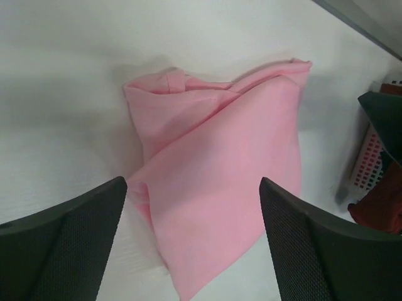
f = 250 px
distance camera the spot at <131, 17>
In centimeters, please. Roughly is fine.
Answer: ~17 centimeters
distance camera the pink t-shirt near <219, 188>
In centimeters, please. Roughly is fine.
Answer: ~24 centimeters
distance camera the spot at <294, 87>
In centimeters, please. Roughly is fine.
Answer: ~28 centimeters
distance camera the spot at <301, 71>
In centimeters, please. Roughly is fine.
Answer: ~29 centimeters
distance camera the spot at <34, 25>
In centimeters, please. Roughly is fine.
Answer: ~14 centimeters
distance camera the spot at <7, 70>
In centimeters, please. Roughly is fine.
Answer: ~14 centimeters
